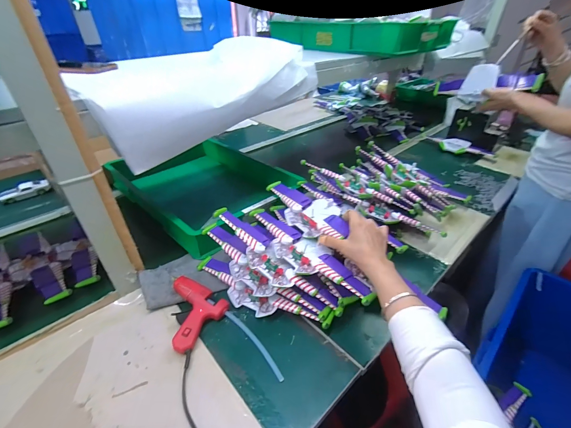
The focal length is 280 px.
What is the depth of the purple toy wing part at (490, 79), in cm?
84.9
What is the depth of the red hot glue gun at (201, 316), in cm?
51.7
